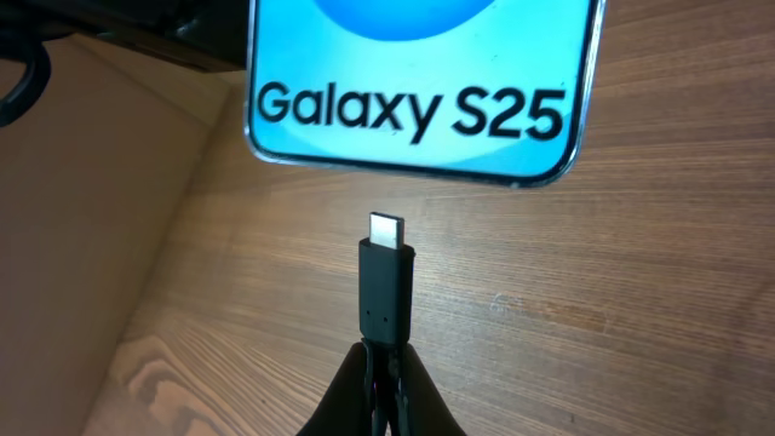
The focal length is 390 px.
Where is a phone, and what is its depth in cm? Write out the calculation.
Location: (431, 89)
Endpoints: (247, 93), (589, 93)
Apparent size = 589 - 247 = 342 px
Real size ≈ 7.0 cm
Distance = focal length × real size / apparent size = 390 × 7.0 / 342 = 8.0 cm
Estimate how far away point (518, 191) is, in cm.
37.7
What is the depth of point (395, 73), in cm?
7.8
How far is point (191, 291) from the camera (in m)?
0.674
